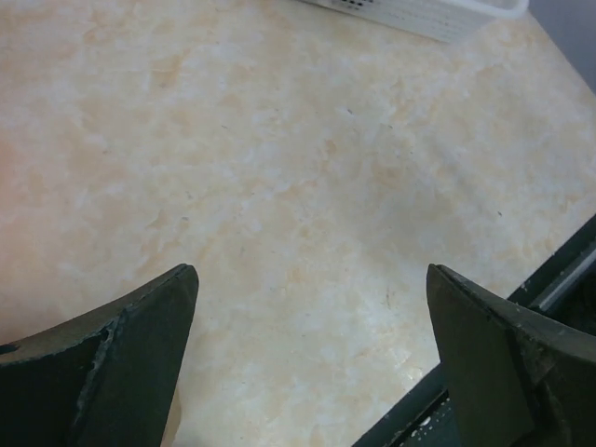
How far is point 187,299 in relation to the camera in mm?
143

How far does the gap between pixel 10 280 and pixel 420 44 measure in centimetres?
56.4

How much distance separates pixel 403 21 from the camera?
0.527 meters

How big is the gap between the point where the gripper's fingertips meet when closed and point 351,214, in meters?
0.329

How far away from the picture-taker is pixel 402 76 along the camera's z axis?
1.759ft

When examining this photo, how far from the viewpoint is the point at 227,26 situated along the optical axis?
49.7 centimetres

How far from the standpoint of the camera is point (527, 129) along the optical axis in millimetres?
561

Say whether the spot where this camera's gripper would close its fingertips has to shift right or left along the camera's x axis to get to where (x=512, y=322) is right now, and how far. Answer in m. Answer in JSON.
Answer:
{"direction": "right", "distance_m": 0.044}

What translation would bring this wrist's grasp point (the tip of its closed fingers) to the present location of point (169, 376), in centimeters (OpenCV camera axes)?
(-4.4, 2.7, -2.6)

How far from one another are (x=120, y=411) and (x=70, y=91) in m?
0.441

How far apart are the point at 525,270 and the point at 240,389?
37.9cm

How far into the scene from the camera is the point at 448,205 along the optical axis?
503 millimetres

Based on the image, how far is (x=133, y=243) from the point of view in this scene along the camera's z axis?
1.356 ft

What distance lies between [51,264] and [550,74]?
2.329 ft

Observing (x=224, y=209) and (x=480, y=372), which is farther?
(x=224, y=209)

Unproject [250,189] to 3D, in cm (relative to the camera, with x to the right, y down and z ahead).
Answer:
(-5.2, -3.8, 45.3)

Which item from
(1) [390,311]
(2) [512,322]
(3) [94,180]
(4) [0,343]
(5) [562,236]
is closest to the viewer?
(2) [512,322]

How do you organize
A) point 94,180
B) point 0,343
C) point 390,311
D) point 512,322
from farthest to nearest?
1. point 390,311
2. point 94,180
3. point 0,343
4. point 512,322

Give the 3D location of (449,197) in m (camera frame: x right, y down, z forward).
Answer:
(0.193, -0.033, 0.506)

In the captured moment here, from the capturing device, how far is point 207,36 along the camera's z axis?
19.20 inches

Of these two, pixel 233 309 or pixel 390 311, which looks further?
pixel 390 311

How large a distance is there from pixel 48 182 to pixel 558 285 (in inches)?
23.93

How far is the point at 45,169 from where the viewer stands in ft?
1.353

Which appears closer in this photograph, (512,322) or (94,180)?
(512,322)

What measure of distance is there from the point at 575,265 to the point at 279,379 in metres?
0.415

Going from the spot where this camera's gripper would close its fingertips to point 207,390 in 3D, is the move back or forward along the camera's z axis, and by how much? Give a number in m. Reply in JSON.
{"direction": "forward", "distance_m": 0.245}

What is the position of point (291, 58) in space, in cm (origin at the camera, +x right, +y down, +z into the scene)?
(-0.7, -20.8, 50.6)
